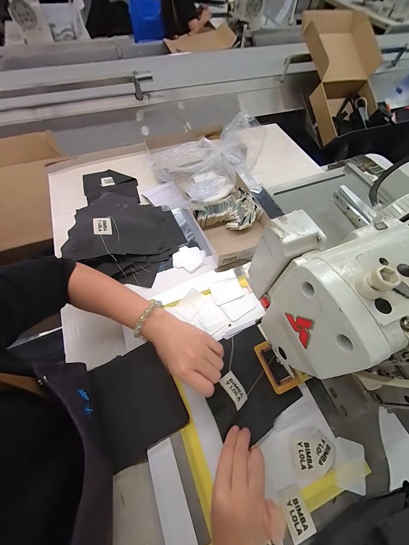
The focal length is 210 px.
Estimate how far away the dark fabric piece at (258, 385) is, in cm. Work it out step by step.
Endpoints: (220, 341), (275, 421)
True size: about 16.0 cm
Size in the image = sqrt((275 - 220)^2 + (421 - 341)^2) = 97 px
Depth = focal length * true size / size in the image = 210 * 16.0 / 97 = 34.6 cm
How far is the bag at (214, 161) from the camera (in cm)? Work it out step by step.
Endpoints: (157, 180), (265, 130)
True size: about 31.1 cm
Size in the image = sqrt((265 - 157)^2 + (180 - 130)^2) = 119 px
Depth = focal length * true size / size in the image = 210 * 31.1 / 119 = 54.9 cm
